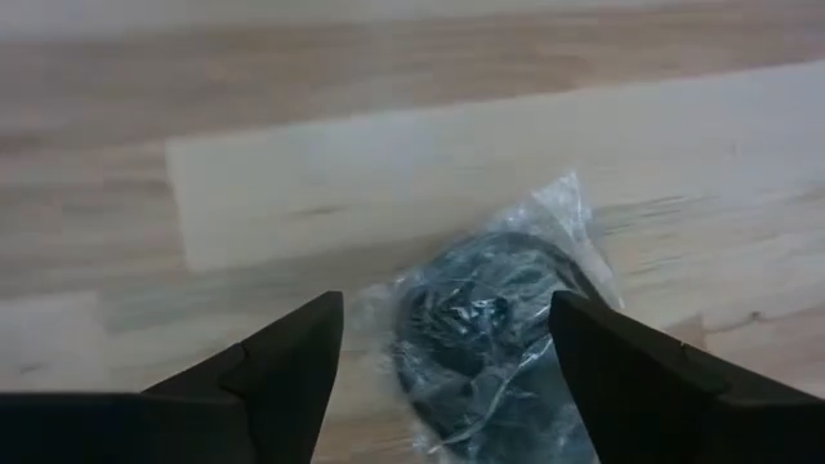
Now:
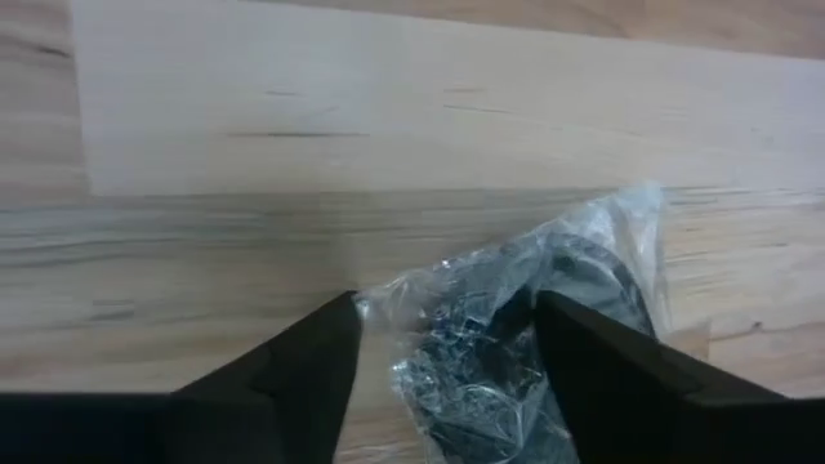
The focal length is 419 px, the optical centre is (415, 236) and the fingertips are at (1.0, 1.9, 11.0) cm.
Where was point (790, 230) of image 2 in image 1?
[775, 224]
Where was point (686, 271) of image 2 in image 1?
[668, 272]
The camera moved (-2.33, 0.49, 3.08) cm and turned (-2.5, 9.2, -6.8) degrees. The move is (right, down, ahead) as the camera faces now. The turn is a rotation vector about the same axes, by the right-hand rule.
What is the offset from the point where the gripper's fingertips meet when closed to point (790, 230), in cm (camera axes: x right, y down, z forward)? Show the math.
In image 1: (775, 224)
Lens distortion: small
With the camera's turn undone = (775, 224) rotated by (2.5, -9.2, 6.8) degrees = (672, 242)
Disparity in x = 672 - 790 = -118 px
Pixels from centre = 672 - 415 = 257 px
Depth = (focal length * move right - pixels from centre * move ahead) / disparity = (419 * (-2.33) - 257 * 3.08) / (-118) = (-976.27 - 791.56) / (-118) = -1767.83 / (-118) = 15.0 cm
Right of the camera ≈ 13.6 cm
Down from the camera ≈ -0.2 cm
From the fingertips = (right, down, depth) - fingertips = (13.6, -0.2, 15.0) - (1.0, 1.9, 11.0) = (12.6, -2.1, 4.0) cm
Between the fingers? no
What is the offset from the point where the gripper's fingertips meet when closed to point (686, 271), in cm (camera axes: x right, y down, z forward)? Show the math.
In image 1: (668, 272)
Lens distortion: small
With the camera's turn undone = (668, 272) rotated by (2.5, -9.2, 6.8) degrees = (579, 275)
Disparity in x = 579 - 686 = -107 px
Pixels from centre = 579 - 415 = 164 px
Depth = (focal length * move right - pixels from centre * move ahead) / disparity = (419 * (-2.33) - 164 * 3.08) / (-107) = (-976.27 - 505.12) / (-107) = -1481.39 / (-107) = 13.8 cm
Right of the camera = (x - centre x) * depth / focal length = (686 - 415) * 13.8 / 419 = 8.9 cm
Down from the camera = (y - centre y) * depth / focal length = (271 - 236) * 13.8 / 419 = 1.2 cm
From the fingertips = (right, down, depth) - fingertips = (8.9, 1.2, 13.8) - (1.0, 1.9, 11.0) = (7.9, -0.7, 2.8) cm
Between the fingers? no
